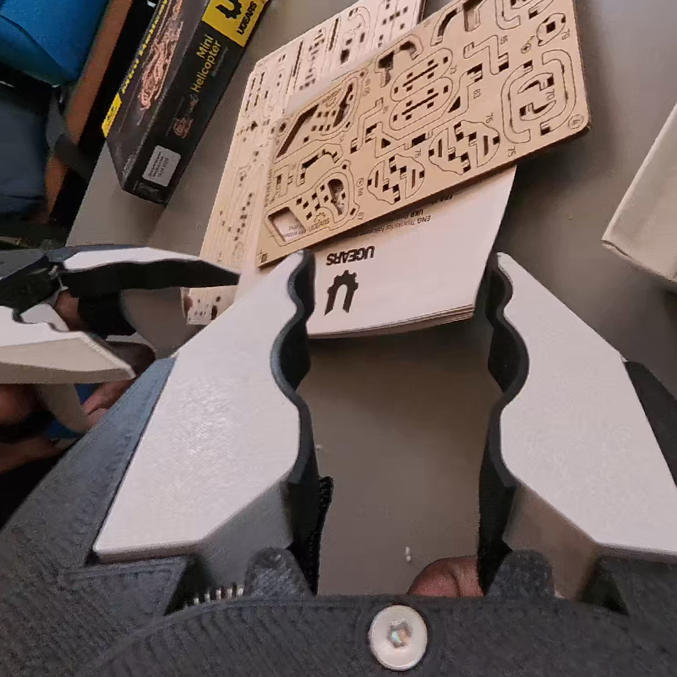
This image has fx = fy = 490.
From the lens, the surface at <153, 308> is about 29 centimeters away.
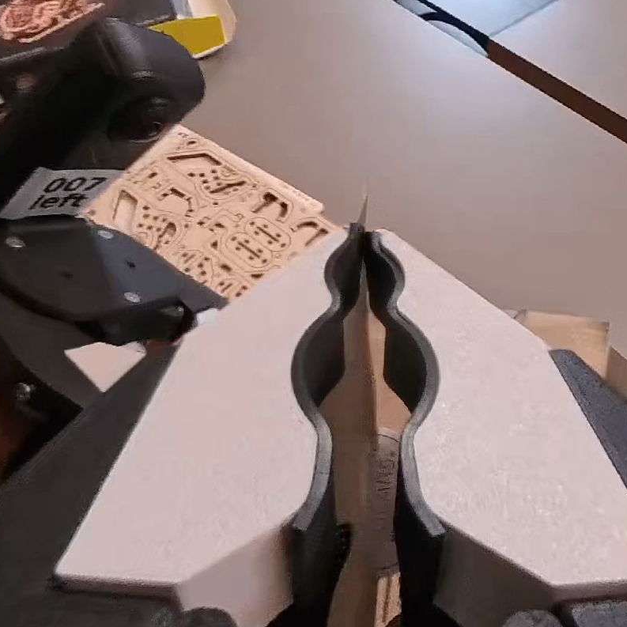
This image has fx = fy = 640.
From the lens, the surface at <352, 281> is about 13 centimeters away.
